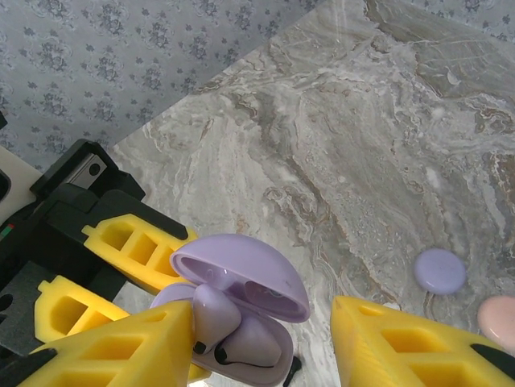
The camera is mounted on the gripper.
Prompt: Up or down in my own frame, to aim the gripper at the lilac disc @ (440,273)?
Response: Down.

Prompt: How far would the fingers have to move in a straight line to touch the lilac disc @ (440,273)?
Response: 30.7 cm.

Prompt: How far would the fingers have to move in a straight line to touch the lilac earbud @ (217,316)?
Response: 1.3 cm.

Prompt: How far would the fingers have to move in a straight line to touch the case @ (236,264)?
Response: 1.6 cm.

